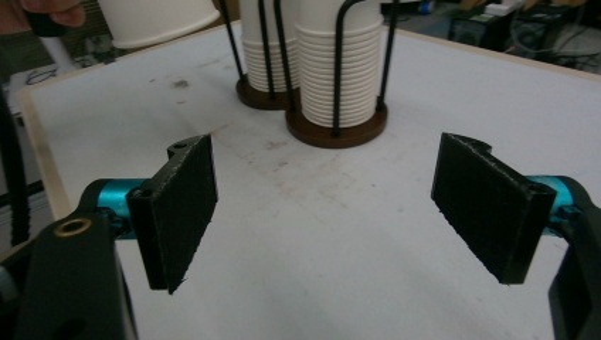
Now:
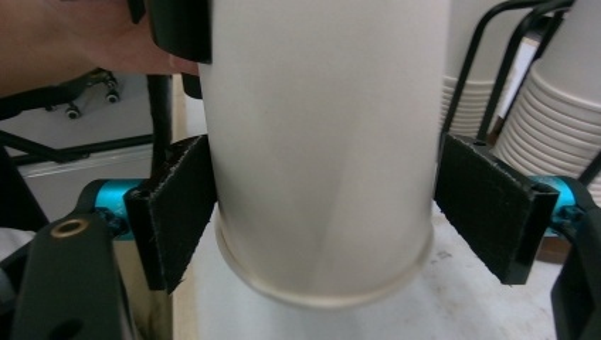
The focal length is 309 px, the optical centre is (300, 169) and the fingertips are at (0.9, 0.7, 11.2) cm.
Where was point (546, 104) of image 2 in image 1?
[309, 42]
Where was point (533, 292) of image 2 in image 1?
[339, 166]
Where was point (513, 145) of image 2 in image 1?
[305, 79]
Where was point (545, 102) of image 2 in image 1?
[308, 41]
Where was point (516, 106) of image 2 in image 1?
[298, 52]
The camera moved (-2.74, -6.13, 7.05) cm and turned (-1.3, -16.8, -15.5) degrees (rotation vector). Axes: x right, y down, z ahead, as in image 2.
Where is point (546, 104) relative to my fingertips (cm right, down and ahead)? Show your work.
Match in image 1: (309, 42)
Lens distortion: small
Corrected for the turn = (309, 42) rotated by (1.3, 16.8, 15.5) degrees = (441, 45)
Parallax in x = 441 - 546 = -105 px
Pixels from centre = 441 - 300 = 141 px
Depth = (focal length * move right - pixels from centre * move ahead) / parallax = (309 * (-2.74) - 141 * 7.05) / (-105) = (-846.66 - 994.05) / (-105) = -1840.71 / (-105) = 17.5 cm
Right of the camera ~ 14.1 cm
Down from the camera ~ -3.8 cm
Offset = (right, down, depth) - fingertips = (14.1, -3.8, 17.5) - (0.9, 0.7, 11.2) = (13.2, -4.5, 6.3) cm
Between the fingers? no
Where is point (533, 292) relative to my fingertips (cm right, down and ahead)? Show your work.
Match in image 1: (339, 166)
Lens distortion: small
Corrected for the turn = (339, 166) rotated by (1.3, 16.8, 15.5) degrees = (437, 183)
Parallax in y = 183 - 292 = -109 px
Pixels from centre = 183 - 169 = 14 px
Depth = (focal length * move down - pixels from centre * move ahead) / parallax = (309 * (-6.13) - 14 * 7.05) / (-109) = (-1894.17 - 98.7) / (-109) = -1992.87 / (-109) = 18.3 cm
Right of the camera ~ 14.0 cm
Down from the camera ~ 7.4 cm
Offset = (right, down, depth) - fingertips = (14.0, 7.4, 18.3) - (0.9, 0.7, 11.2) = (13.1, 6.7, 7.1) cm
Between the fingers? no
